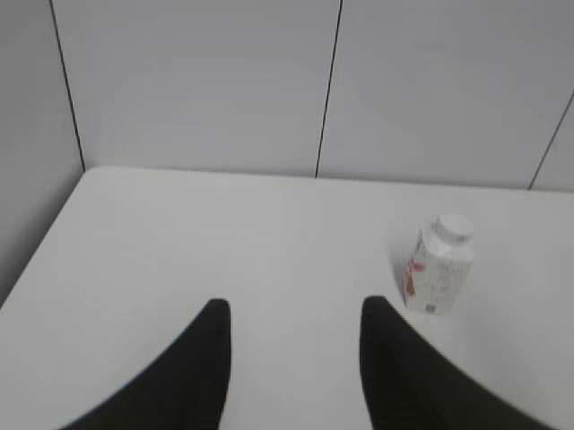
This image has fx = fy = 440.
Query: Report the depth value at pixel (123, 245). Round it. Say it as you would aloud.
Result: fifty-four centimetres
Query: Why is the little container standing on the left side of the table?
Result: It's actually on the right side.
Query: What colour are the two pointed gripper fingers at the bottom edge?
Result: Black
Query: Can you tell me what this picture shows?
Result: A small white bottle-like container stands on a mostly bare white surface with pale panels behind it, and two dark gripper fingers reach in from the bottom.
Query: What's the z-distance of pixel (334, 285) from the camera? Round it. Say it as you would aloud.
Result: fifty centimetres
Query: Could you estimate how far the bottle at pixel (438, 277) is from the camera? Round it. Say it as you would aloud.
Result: forty-six centimetres
